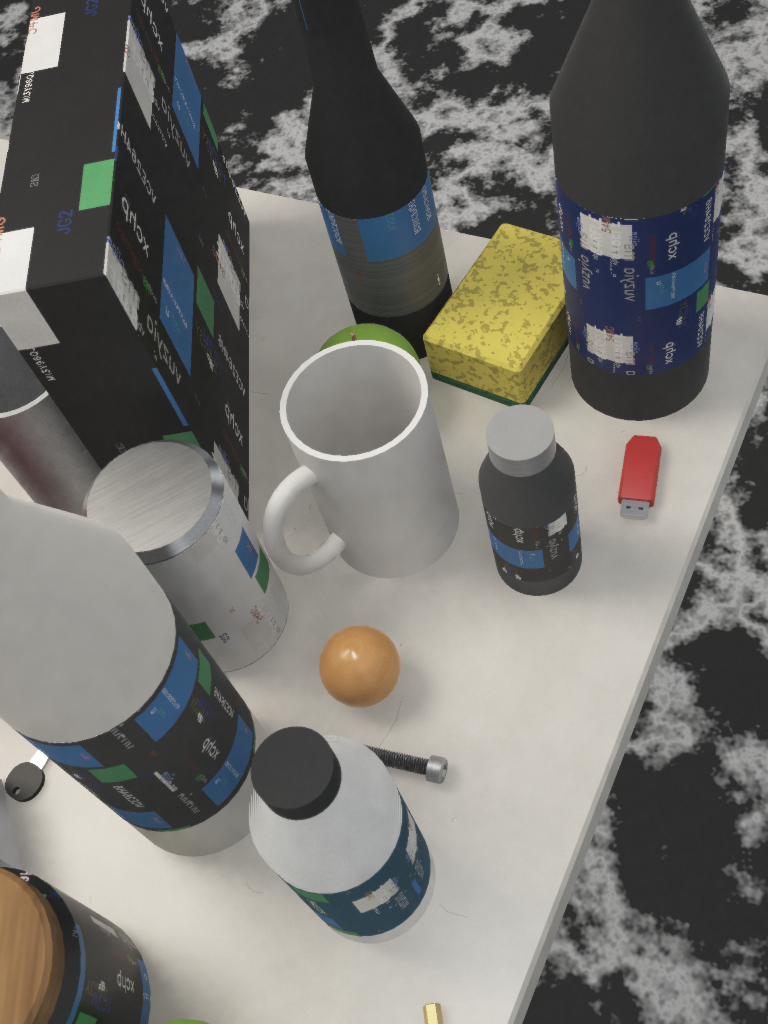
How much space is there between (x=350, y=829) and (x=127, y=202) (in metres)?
0.287

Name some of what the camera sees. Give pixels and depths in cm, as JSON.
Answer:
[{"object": "bottle", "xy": [371, 177], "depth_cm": 56.9}]

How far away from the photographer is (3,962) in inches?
17.10

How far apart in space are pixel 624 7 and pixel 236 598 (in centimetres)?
30.3

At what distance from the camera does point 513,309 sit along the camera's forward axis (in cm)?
64.3

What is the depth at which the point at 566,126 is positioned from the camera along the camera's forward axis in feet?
1.613

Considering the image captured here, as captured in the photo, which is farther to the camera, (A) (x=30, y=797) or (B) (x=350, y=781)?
(A) (x=30, y=797)

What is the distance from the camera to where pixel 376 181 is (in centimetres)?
57.1

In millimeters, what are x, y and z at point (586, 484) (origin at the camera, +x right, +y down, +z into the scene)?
(108, -15, 618)

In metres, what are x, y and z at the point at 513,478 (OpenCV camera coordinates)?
(0.057, -0.015, 0.514)

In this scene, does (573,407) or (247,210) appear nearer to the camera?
(573,407)

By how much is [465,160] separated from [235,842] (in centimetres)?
136.3

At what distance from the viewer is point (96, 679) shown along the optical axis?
0.399 metres

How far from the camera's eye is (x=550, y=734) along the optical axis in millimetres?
549

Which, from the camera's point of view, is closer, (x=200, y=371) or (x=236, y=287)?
(x=200, y=371)

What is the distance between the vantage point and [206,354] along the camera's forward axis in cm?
61.0

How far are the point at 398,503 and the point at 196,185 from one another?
228 mm

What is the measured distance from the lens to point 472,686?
56.9 cm
